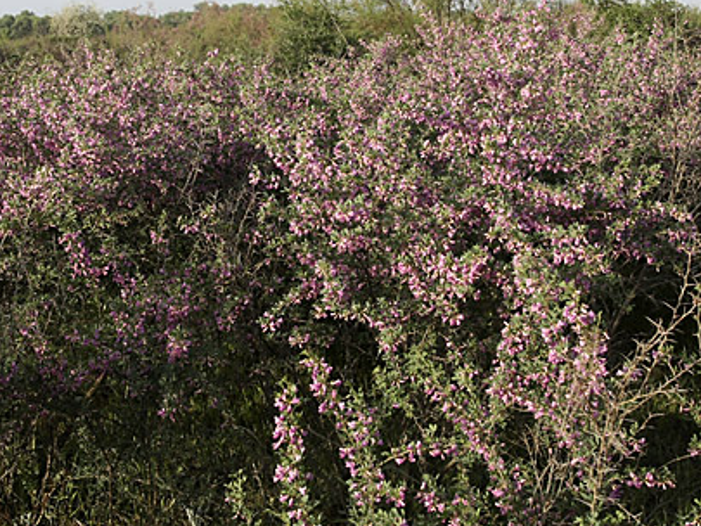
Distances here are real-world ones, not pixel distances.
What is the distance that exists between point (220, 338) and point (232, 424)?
40 cm

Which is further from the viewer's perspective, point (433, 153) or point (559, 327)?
point (433, 153)

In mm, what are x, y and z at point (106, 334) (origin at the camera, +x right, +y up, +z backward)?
(-1019, -299, -3801)

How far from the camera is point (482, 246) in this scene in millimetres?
3811

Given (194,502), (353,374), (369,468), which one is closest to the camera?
(369,468)

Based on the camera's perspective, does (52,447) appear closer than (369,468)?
No

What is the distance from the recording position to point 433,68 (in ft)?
17.7

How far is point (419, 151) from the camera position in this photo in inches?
179

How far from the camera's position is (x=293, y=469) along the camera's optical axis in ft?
9.93

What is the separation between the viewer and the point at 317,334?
418 centimetres

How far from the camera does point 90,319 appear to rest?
415cm

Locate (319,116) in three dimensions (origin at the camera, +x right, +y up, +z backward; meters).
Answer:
(-0.16, 0.74, -4.62)

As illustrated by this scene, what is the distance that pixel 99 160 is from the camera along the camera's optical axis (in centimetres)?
443

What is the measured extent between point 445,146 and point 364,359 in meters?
1.22

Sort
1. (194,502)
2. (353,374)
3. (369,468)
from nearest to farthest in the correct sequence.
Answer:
(369,468)
(194,502)
(353,374)

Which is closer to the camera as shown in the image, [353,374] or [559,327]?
[559,327]

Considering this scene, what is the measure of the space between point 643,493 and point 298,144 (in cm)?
213

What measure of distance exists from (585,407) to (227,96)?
3467 mm

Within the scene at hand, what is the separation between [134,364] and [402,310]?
3.71ft

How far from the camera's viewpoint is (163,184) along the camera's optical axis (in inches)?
176

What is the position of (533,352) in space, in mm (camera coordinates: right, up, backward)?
(701, -340, -3519)

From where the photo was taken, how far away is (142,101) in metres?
5.14

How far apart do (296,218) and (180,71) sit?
235cm
